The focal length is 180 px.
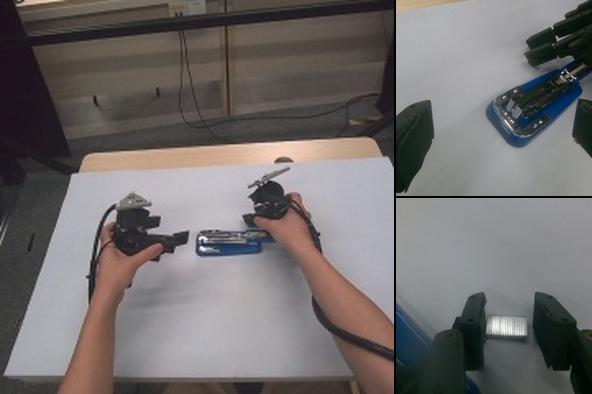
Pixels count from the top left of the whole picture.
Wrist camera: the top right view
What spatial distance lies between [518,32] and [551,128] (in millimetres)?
181

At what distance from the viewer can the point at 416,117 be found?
78 mm

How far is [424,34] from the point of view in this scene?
9.59 inches

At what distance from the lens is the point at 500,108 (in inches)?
7.12

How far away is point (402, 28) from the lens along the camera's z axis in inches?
9.45

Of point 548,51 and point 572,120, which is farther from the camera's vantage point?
point 548,51

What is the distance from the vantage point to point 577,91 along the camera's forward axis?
234 mm

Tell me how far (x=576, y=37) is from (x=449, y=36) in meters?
0.17

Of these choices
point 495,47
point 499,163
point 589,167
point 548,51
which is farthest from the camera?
point 495,47

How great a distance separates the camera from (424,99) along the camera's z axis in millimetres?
185

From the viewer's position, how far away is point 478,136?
0.577 feet

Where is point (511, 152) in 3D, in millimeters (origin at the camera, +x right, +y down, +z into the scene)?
(17, 54, 174)

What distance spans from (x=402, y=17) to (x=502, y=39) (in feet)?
0.50

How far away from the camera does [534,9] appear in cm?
37.1

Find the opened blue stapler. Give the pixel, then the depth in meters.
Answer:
[533,110], 0.179 meters

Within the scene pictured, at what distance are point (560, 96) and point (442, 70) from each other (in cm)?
14.4

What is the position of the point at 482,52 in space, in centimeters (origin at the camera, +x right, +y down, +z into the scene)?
(-1.7, -6.4, 25.1)

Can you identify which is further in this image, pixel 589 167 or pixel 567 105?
pixel 567 105
